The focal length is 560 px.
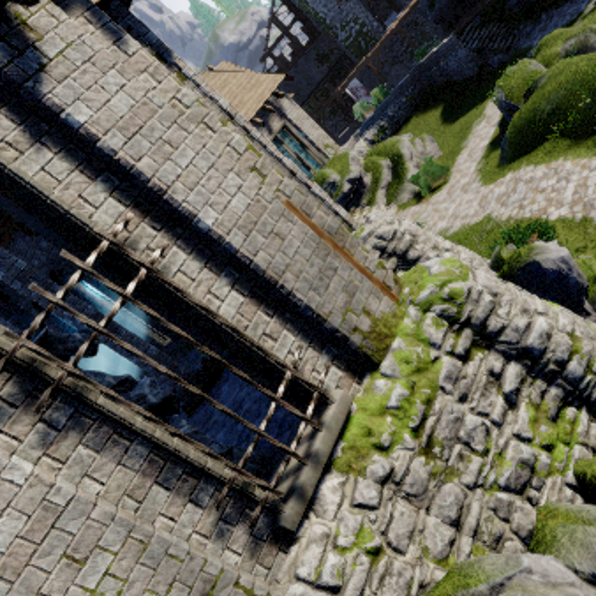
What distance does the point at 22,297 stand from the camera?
70.7 feet

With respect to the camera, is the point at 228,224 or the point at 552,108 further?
the point at 552,108

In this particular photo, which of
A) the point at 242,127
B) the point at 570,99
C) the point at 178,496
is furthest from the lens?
the point at 570,99

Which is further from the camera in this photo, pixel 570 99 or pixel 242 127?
pixel 570 99

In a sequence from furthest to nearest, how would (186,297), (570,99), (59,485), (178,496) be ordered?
1. (570,99)
2. (186,297)
3. (178,496)
4. (59,485)

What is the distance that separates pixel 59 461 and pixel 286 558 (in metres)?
2.43

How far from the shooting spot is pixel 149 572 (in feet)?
16.5

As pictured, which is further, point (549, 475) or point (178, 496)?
point (549, 475)

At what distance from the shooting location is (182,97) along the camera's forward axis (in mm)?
7072

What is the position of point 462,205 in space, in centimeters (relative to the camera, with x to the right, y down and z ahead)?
(610, -332, 2023)

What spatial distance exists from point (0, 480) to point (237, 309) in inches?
109

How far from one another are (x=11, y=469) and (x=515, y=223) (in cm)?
1449

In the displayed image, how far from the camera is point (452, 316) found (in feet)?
24.5

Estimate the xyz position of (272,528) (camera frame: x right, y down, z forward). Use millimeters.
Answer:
(-243, 2464, 5919)

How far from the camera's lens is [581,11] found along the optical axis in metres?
26.1

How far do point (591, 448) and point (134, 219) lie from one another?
6.74 meters

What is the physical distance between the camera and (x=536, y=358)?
7.62 m

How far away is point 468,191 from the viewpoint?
2086 centimetres

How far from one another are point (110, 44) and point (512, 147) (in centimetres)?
1589

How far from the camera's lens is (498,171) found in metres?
19.9

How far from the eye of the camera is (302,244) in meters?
7.05

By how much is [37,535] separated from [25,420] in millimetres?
977

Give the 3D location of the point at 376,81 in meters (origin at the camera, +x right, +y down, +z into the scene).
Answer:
(7.85, -20.02, 54.77)
